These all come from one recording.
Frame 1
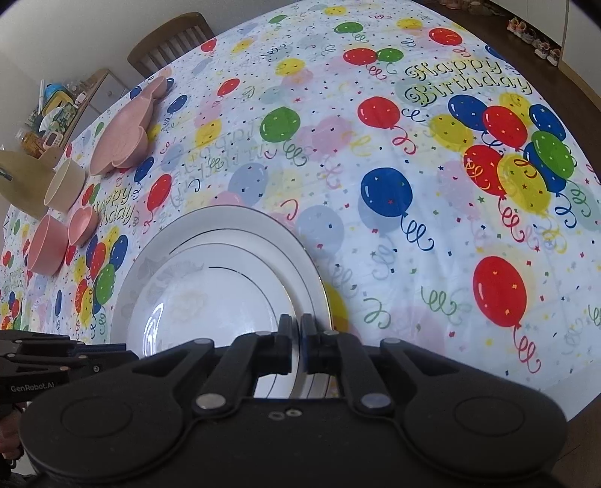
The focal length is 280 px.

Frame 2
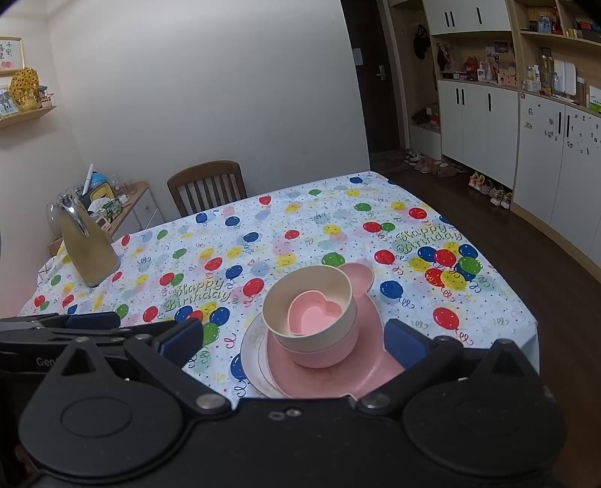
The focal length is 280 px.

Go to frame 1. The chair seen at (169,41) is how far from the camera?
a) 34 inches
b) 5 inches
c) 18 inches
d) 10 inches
a)

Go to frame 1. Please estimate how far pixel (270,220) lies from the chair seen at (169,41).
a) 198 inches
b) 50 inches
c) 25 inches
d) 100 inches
b)

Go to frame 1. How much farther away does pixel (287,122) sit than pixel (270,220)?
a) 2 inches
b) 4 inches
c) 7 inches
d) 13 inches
b)

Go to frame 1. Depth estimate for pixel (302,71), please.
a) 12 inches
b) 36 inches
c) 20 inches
a)

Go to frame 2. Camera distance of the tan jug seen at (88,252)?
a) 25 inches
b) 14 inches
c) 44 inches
a)

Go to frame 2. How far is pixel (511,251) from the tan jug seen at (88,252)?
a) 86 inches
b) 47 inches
a)

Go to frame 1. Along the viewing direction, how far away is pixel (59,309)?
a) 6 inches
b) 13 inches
b)

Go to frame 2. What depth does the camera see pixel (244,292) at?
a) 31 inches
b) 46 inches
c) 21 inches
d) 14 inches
c)

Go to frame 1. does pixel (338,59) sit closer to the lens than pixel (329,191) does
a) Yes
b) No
b)

